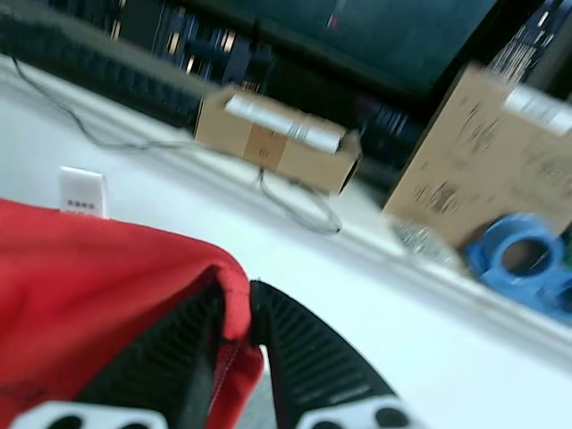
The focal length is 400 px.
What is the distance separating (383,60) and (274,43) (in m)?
0.207

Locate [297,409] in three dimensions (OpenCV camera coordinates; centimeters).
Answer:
(0.3, 3.9, 7.9)

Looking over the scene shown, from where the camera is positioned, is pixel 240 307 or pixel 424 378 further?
pixel 424 378

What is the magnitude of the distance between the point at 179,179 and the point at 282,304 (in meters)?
0.422

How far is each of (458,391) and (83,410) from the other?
55.3cm

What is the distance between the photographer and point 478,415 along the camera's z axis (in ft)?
1.714

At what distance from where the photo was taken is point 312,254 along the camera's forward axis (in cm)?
50.2

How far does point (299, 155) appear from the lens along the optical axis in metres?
0.520

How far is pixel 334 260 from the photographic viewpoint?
498mm

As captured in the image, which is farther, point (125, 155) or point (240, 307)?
point (125, 155)

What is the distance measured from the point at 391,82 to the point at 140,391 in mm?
764

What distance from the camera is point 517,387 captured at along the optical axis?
49.8 centimetres

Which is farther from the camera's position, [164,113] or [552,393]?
[164,113]

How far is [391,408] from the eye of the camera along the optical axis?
74 millimetres

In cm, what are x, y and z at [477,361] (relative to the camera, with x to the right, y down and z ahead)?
(24.2, 18.5, 50.0)

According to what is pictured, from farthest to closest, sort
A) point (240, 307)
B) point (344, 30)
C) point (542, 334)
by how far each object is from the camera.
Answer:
point (344, 30)
point (542, 334)
point (240, 307)

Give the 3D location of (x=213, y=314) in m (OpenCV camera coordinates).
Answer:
(-0.018, 0.028, 0.111)

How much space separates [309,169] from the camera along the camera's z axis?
0.523 meters

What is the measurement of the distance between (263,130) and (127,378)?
0.456 m

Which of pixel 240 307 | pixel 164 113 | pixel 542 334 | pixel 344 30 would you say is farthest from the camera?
pixel 344 30

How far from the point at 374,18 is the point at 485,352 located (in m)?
0.573

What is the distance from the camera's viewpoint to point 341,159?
51.3cm

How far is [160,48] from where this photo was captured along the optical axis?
2.694 ft
